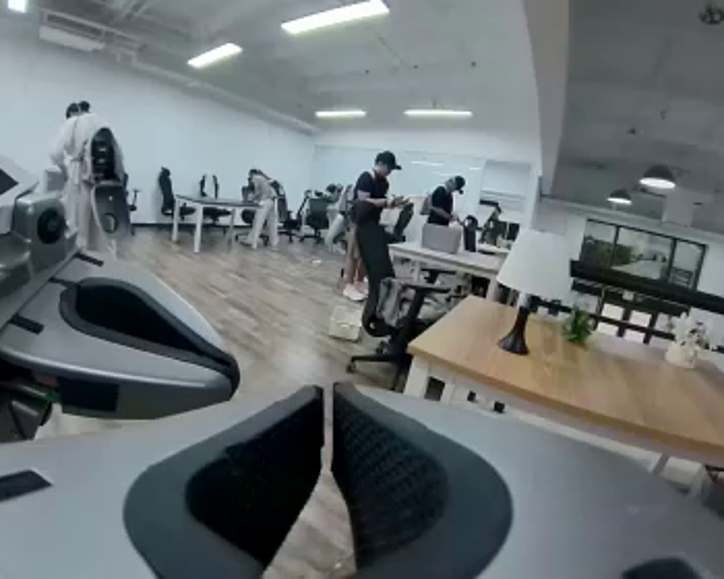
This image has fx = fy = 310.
1. camera to the lamp seen at [532, 269] distance pls
Give it in metres. Don't guess: give "skip" if it isn't shown.
Estimated at 0.87m.
